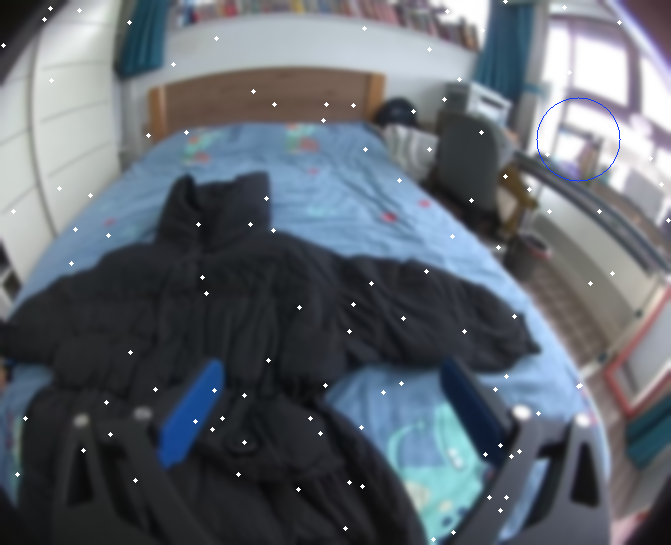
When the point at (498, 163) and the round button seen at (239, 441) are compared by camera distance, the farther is the point at (498, 163).
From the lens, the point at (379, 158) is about 1218 millimeters away.
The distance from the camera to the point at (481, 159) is 963 millimeters.
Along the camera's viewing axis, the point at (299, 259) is 410 millimeters out.
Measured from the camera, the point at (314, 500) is 171 millimeters away.
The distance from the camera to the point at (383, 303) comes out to 359 millimeters.
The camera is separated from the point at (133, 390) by 220 millimeters.
